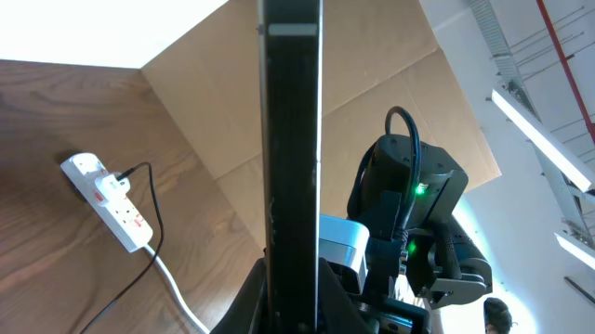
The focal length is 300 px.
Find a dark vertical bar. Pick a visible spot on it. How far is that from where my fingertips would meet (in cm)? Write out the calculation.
Where the fingertips would meet: at (296, 274), depth ≈ 9.5 cm
Dark vertical bar: at (290, 28), depth ≈ 4.8 cm
Ahead = object depth − fingertip depth = 4.8 − 9.5 = -4.7 cm
Right of the fingertips ≈ -0.1 cm
Down from the fingertips ≈ -5.6 cm
Total distance = √(ahead² + right² + down²) = √((-4.7)² + (-0.1)² + (-5.6)²) = 7.3 cm
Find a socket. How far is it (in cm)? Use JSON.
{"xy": [84, 168], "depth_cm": 53.7}
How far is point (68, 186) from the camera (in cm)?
52.7
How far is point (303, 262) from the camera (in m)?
0.06
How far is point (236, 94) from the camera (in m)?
0.90
